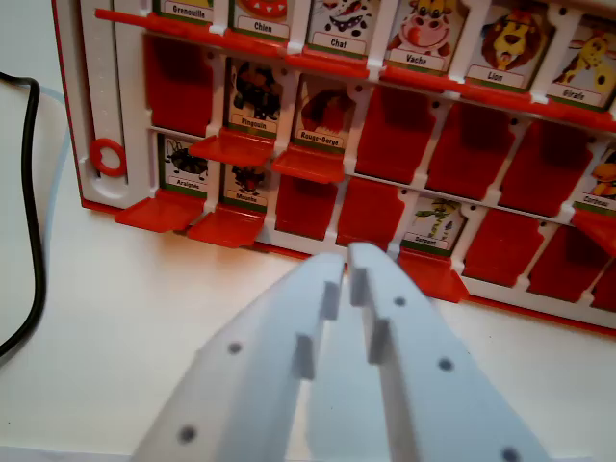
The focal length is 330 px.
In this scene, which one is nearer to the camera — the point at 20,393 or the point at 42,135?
the point at 20,393

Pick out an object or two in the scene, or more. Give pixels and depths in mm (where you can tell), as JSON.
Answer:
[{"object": "smooth white tabletop", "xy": [115, 327], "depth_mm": 168}, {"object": "thin black cable", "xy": [34, 221]}]

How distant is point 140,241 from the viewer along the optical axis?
0.603ft

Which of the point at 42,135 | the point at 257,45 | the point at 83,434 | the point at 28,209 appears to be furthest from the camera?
the point at 42,135

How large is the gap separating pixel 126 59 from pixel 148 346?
0.133m

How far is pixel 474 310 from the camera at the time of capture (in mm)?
177

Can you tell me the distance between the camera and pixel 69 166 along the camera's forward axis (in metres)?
0.196

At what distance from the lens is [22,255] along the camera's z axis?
178 millimetres

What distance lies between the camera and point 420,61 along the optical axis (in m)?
0.131

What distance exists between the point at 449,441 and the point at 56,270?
20.1cm

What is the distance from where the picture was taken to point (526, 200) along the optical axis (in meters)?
0.144

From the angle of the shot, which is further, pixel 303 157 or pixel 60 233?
pixel 60 233

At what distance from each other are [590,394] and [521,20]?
17.7 centimetres

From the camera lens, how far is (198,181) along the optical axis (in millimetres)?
172

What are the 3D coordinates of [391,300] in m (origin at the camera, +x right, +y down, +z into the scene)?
(0.019, 0.019, 0.078)

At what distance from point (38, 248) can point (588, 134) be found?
0.260m

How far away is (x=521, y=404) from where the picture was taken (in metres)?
0.162

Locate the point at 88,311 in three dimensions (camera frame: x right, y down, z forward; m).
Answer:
(-0.114, 0.046, 0.170)
